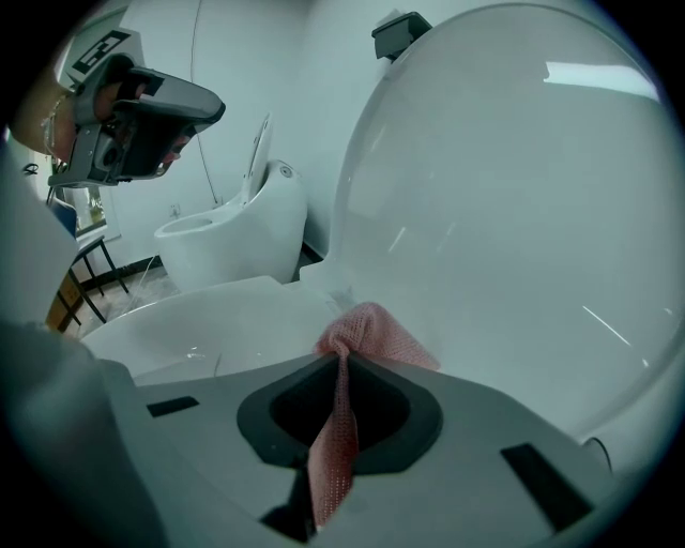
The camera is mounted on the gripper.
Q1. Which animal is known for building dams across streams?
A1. The beaver.

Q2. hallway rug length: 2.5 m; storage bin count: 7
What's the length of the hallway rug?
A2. The hallway rug is 2.5 m long.

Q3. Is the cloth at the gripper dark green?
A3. No, it's pink.

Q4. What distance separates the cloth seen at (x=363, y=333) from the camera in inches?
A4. 4.4

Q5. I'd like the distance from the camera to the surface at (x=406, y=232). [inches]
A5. 6.1

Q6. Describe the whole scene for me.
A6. It's a white-walled room with glossy white toilets, one close up with its lid raised and another further back. A pink cloth hangs at the gripper in the foreground, and a second grey and black device is held up at the upper left. A dark-legged stool or chair stands on the left.

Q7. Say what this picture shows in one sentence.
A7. A wrist or gripper camera view of a pink cloth held at the gripper opening, in front of a white toilet with its lid raised.

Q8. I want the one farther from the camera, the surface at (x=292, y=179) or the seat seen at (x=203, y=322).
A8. surface at (x=292, y=179)

